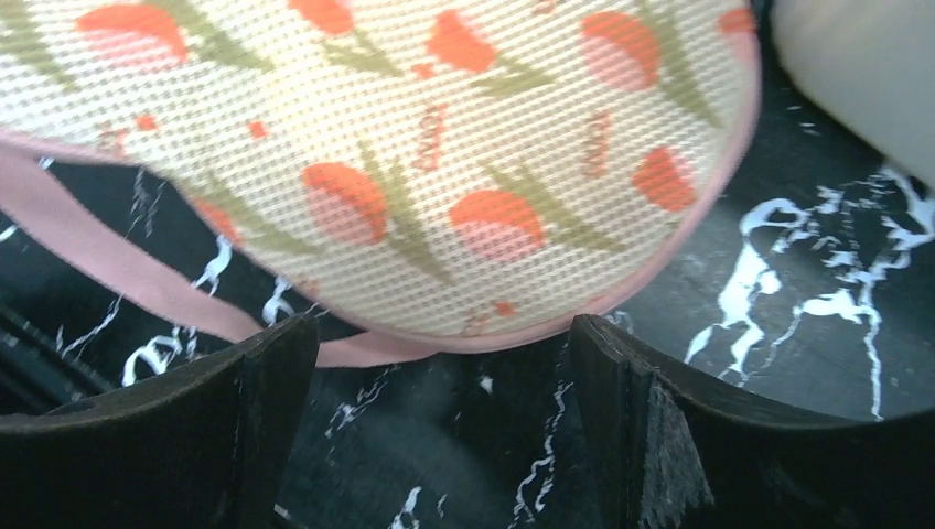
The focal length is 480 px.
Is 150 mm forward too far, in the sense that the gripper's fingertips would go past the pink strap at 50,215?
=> Yes.
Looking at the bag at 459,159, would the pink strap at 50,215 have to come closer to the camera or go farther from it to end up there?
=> closer
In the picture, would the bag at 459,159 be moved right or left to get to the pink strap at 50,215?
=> left
